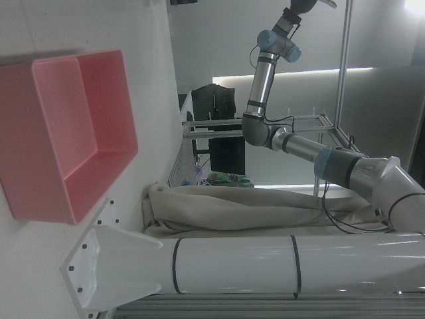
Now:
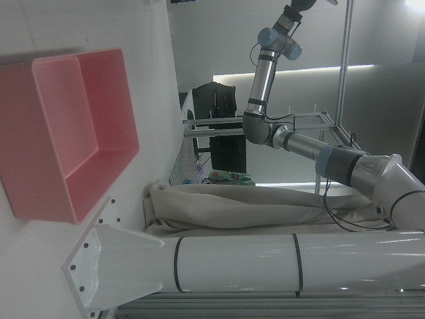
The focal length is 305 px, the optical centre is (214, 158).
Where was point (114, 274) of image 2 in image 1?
[112, 276]
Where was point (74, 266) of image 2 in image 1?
[72, 267]
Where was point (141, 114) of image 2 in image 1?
[141, 115]
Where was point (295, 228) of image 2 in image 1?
[293, 230]
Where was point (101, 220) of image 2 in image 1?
[99, 222]
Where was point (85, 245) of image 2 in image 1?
[84, 246]
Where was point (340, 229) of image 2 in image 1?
[338, 231]
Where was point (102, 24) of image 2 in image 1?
[102, 26]
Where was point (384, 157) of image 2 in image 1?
[382, 159]
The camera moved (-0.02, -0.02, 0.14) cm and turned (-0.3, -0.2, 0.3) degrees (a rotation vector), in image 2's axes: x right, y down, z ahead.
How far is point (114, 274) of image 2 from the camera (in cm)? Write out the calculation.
In image 1: (112, 276)
Lens distortion: small
Without the rotation = (112, 276) rotated by (0.3, 0.2, -0.3) degrees = (114, 275)
Shift in y = 275 - 274 = 1 px, too small to triangulate
Depth by eye ≈ 66.9 cm
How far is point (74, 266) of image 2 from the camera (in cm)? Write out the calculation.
In image 1: (72, 267)
Lens distortion: small
Without the rotation = (72, 267) rotated by (0.3, 0.2, -0.3) degrees = (74, 266)
Shift in x = 74 - 74 = 0 px, too small to triangulate
Depth by eye ≈ 59.6 cm
